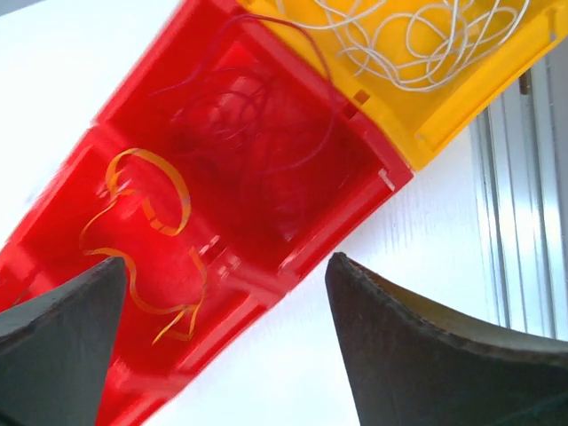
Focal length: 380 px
How far apart sideways are the gripper tips and the yellow plastic bin at pixel (425, 57), and in what direction, in mm? Tell me briefly. Answer: Estimate: 137 millimeters right.
Does the hand's line of travel pass the red plastic bin at pixel (229, 168) at a distance of 50 millimeters or less? Reply YES or NO. Answer: NO
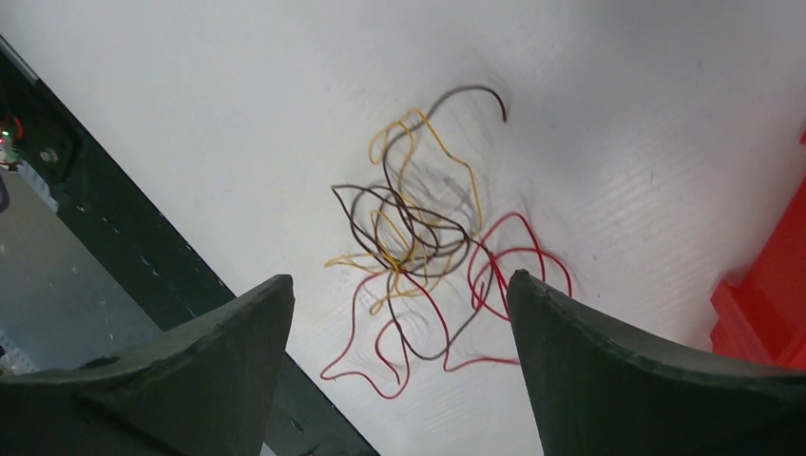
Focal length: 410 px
How far apart sideways are the gripper tips and the red plastic bin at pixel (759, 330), and in what direction, in mm? Tell me briefly. Answer: Estimate: 157 millimeters right.
